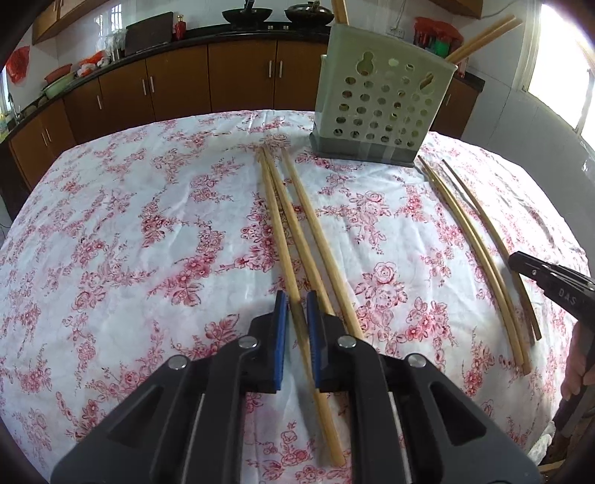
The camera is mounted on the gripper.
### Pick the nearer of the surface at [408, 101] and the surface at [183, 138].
surface at [408, 101]

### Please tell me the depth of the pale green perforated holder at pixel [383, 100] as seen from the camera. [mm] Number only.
178

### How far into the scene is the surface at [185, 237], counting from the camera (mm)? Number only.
152

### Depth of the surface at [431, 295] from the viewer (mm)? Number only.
139

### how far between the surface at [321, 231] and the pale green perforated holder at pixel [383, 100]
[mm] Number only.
146

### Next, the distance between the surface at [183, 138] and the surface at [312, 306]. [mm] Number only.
261

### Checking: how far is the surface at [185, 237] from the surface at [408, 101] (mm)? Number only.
239

